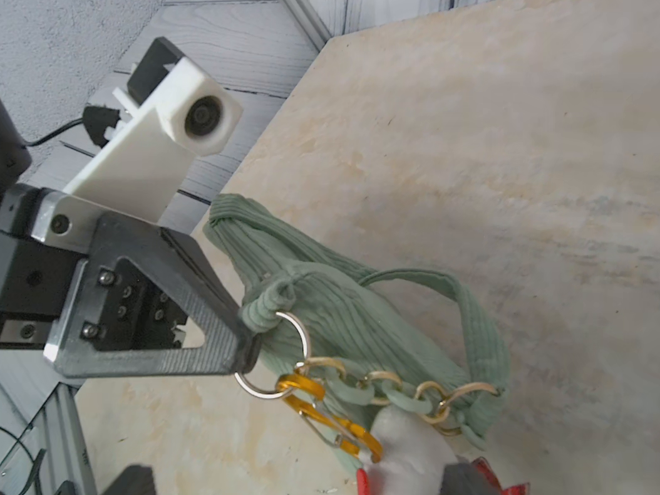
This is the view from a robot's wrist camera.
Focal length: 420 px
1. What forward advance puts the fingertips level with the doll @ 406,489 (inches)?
1 in
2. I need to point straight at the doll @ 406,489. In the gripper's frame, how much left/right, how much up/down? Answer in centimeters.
4 cm right / 5 cm down
